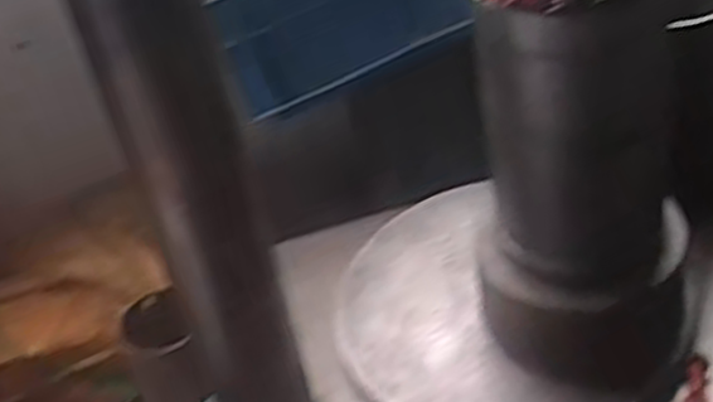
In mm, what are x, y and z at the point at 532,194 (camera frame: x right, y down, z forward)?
(114, -4, 605)

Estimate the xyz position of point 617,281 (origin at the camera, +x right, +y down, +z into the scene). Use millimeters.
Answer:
(173, 54, 617)

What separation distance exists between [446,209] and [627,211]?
227 millimetres

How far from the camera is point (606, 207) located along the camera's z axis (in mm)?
595

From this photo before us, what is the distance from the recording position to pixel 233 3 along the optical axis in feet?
2.767

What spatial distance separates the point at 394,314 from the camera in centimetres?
72.3

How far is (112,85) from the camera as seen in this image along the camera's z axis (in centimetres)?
49.0

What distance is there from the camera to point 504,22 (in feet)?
1.702

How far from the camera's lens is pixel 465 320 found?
697mm

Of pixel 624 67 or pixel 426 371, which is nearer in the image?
pixel 624 67

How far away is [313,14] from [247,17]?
2.26 inches

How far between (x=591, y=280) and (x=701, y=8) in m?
0.258

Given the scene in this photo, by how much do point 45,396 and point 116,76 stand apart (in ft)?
2.152

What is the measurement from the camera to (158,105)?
1.659 ft

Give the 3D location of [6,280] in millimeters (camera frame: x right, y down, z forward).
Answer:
(-386, 85, 1135)

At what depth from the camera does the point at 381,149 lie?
3.564 ft

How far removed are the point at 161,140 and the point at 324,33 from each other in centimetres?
36.5

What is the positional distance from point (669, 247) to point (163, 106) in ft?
1.145

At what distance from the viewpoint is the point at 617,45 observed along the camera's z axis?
517 mm
